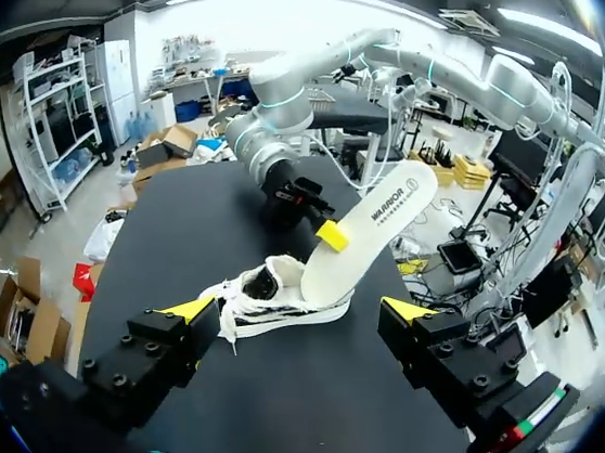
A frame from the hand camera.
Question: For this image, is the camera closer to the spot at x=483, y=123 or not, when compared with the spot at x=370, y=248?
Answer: no

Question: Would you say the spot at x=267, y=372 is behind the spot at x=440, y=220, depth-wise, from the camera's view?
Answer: no

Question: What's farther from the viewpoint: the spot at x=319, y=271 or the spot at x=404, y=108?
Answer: the spot at x=404, y=108

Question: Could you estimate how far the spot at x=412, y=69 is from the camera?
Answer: About 17.1 inches.

